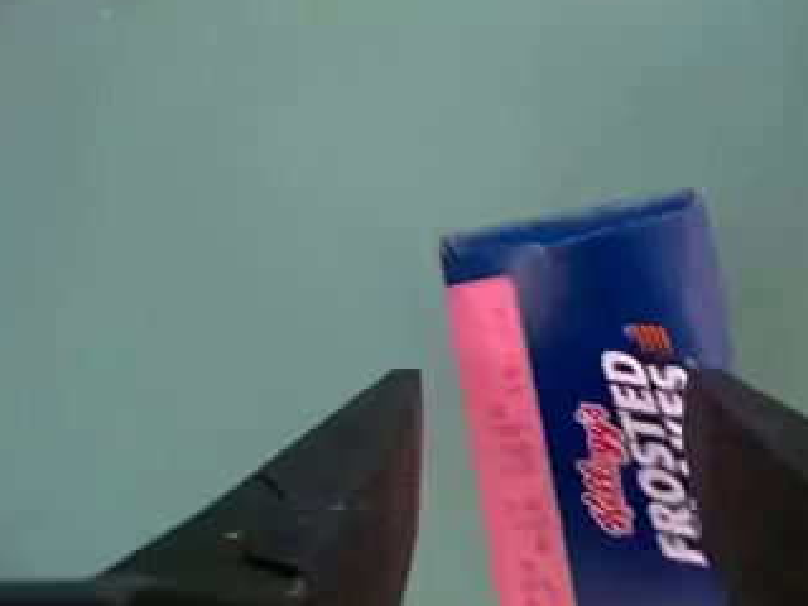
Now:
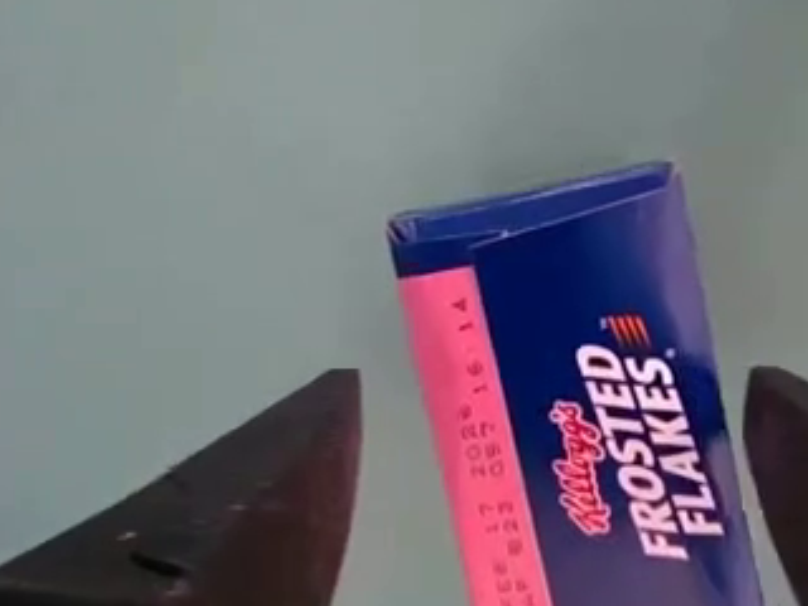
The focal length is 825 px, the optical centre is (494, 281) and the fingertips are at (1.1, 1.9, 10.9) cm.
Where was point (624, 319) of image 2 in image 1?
[647, 328]
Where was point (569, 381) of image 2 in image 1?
[595, 385]
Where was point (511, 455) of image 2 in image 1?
[541, 455]
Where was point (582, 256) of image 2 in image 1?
[609, 268]
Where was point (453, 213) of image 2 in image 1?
[498, 230]
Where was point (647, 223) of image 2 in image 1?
[669, 241]
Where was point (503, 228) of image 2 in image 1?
[538, 242]
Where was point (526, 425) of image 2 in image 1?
[556, 426]
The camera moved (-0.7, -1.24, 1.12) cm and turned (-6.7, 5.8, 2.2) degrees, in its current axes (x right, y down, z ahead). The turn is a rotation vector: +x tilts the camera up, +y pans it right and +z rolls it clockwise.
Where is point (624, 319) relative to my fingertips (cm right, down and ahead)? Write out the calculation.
Match in image 1: (647, 328)
Lens distortion: small
Corrected for the turn = (647, 328) rotated by (6.7, -5.8, -2.2) degrees = (562, 227)
Parallax in y = 227 - 319 = -92 px
Pixels from centre = 227 - 281 = -54 px
Depth = (focal length × move down - pixels from centre × move ahead) / parallax = (825 × (-1.24) - (-54) × 1.12) / (-92) = (-1023 - (-60.48)) / (-92) = -962.52 / (-92) = 10.5 cm
Right of the camera = (x - centre x) × depth / focal length = (624 - 494) × 10.5 / 825 = 1.7 cm
Down from the camera = (y - centre y) × depth / focal length = (319 - 281) × 10.5 / 825 = 0.5 cm
Offset = (right, down, depth) - fingertips = (1.7, 0.5, 10.5) - (1.1, 1.9, 10.9) = (0.6, -1.4, -0.4) cm
Between the fingers? maybe
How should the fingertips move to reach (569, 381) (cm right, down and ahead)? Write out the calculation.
Match in image 1: (595, 385)
Lens distortion: small
Corrected for the turn = (595, 385) rotated by (6.7, -5.8, -2.2) degrees = (512, 285)
Parallax in y = 285 - 381 = -96 px
Pixels from centre = 285 - 281 = 4 px
Depth = (focal length × move down - pixels from centre × move ahead) / parallax = (825 × (-1.24) - 4 × 1.12) / (-96) = (-1023 - 4.48) / (-96) = -1027.48 / (-96) = 10.7 cm
Right of the camera = (x - centre x) × depth / focal length = (569 - 494) × 10.7 / 825 = 1.0 cm
Down from the camera = (y - centre y) × depth / focal length = (381 - 281) × 10.7 / 825 = 1.3 cm
Offset = (right, down, depth) - fingertips = (1.0, 1.3, 10.7) - (1.1, 1.9, 10.9) = (-0.1, -0.6, -0.2) cm
Between the fingers? yes
